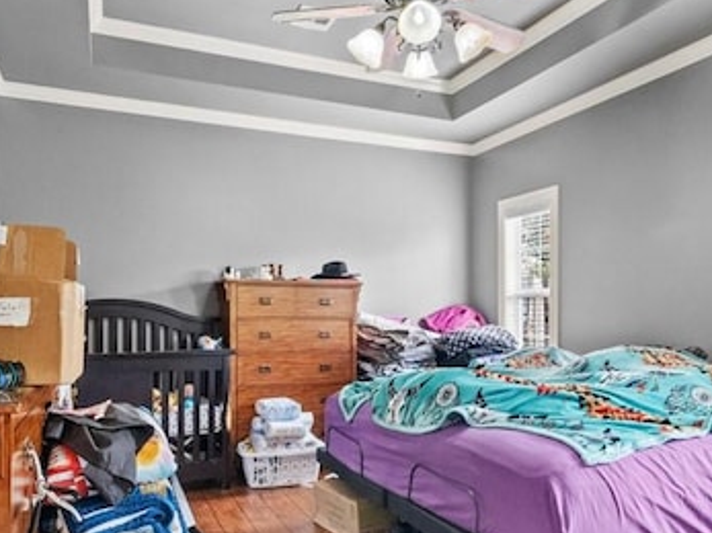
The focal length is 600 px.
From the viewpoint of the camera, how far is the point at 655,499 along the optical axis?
181 centimetres

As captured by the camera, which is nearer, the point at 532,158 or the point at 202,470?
the point at 202,470

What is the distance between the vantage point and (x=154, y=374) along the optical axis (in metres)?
3.71

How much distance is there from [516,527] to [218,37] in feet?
11.4

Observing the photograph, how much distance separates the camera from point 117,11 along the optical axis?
12.1ft

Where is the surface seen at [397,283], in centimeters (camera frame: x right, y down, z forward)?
(35, 17, 506)

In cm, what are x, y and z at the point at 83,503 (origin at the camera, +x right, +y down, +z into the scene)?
(-81, 71, 175)

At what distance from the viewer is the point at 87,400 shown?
3.58 metres

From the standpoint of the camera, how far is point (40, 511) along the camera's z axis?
1671 millimetres

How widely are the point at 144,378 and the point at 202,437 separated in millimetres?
539

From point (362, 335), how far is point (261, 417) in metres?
1.01

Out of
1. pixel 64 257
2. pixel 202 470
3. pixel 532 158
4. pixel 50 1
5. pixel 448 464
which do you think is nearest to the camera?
pixel 64 257

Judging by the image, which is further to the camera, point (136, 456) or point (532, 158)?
point (532, 158)

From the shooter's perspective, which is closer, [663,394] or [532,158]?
[663,394]

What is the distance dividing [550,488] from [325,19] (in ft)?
7.00

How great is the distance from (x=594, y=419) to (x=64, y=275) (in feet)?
5.92

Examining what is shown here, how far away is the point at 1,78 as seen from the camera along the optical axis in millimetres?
3911

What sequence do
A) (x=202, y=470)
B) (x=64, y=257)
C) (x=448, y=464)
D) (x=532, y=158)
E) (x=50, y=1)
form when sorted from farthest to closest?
(x=532, y=158), (x=202, y=470), (x=50, y=1), (x=448, y=464), (x=64, y=257)

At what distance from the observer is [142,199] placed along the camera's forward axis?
430cm

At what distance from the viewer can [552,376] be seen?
9.18 ft

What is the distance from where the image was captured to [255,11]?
12.2 feet

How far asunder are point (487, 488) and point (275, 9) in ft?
9.85

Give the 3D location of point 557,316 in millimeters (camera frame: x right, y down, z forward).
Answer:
(1478, 384, 4369)
